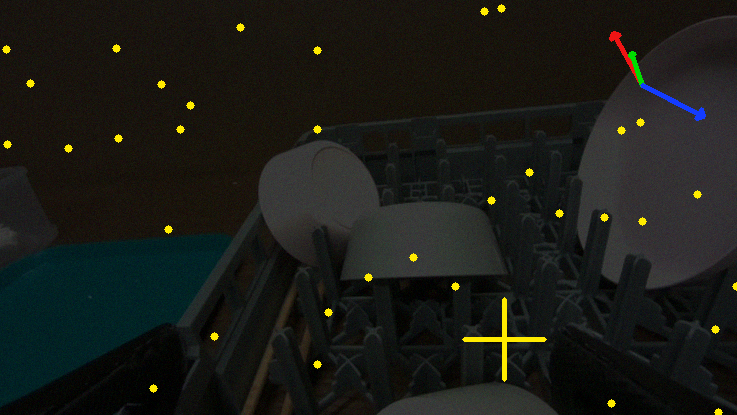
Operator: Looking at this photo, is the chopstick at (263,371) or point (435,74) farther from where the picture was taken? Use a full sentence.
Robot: Of the chopstick at (263,371) and point (435,74), the camera is farther from point (435,74).
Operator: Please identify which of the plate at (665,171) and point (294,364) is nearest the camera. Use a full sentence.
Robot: In the depth comparison of the plate at (665,171) and point (294,364), the closer one is point (294,364).
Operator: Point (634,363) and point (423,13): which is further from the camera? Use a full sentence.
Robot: Checking point (634,363) against point (423,13), the farther from the camera turns out to be point (423,13).
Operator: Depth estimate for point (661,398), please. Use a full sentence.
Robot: Point (661,398) is at a depth of 62 mm.
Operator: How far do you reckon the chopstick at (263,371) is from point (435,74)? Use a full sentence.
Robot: The 3D distance between the chopstick at (263,371) and point (435,74) comes to 446 mm.
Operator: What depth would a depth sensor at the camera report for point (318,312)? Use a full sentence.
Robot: The camera sees point (318,312) at a depth of 263 mm.
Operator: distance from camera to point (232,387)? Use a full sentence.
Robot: The picture puts point (232,387) at a depth of 249 mm.
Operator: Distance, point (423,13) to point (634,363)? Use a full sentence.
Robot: From point (423,13) to point (634,363) it is 525 mm.
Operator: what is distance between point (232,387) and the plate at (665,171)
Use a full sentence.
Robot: The 3D distance between point (232,387) and the plate at (665,171) comes to 349 mm.
